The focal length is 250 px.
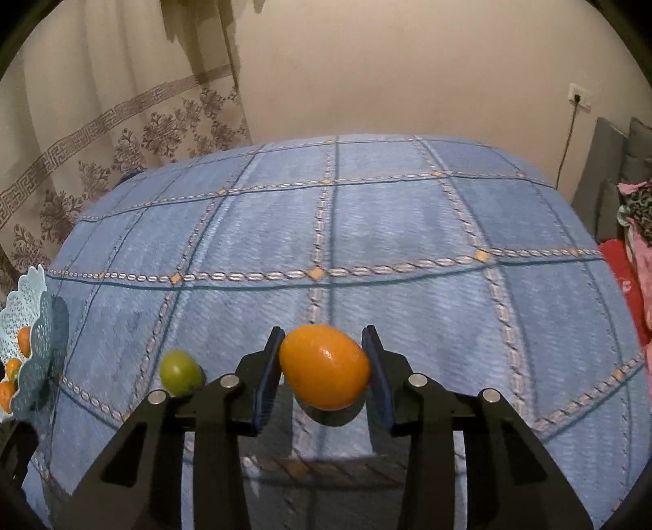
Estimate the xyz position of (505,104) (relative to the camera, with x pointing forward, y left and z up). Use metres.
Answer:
(0.650, -0.744, 0.674)

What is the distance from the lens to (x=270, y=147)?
0.365 meters

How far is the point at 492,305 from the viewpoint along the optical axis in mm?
139

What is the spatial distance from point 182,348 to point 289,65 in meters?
0.996

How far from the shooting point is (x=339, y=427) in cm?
11.4

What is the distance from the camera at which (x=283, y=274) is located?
0.185 m

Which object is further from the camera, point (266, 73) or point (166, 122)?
point (266, 73)

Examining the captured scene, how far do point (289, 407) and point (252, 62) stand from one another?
3.555 feet

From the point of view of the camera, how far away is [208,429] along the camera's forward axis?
0.053 metres

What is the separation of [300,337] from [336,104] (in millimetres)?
983

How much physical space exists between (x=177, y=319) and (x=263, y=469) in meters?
0.125

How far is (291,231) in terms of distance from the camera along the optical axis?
213 millimetres

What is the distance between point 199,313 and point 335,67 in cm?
95.5

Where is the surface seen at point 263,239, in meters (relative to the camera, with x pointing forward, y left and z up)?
(0.211, 0.052, 0.026)

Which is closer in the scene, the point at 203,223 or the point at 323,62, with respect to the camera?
the point at 203,223

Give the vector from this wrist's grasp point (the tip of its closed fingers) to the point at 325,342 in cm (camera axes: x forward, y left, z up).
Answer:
(-3.4, 0.1, 0.8)

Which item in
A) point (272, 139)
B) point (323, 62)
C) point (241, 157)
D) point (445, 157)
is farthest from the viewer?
point (272, 139)

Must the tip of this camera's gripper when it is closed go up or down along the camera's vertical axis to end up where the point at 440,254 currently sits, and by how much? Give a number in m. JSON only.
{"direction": "up", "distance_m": 0.048}

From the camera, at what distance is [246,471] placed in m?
0.099

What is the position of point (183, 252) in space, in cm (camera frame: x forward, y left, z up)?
(21.4, 13.5, 1.6)

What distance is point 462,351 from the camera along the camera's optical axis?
127 millimetres

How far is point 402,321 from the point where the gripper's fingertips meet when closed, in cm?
5.2

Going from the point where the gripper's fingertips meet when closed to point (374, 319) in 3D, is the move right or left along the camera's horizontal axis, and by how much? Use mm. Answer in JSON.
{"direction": "right", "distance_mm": 31}

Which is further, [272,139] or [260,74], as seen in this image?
[272,139]

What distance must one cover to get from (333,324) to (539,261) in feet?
0.588

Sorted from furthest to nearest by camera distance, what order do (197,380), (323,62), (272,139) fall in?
1. (272,139)
2. (323,62)
3. (197,380)

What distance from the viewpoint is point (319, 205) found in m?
0.233
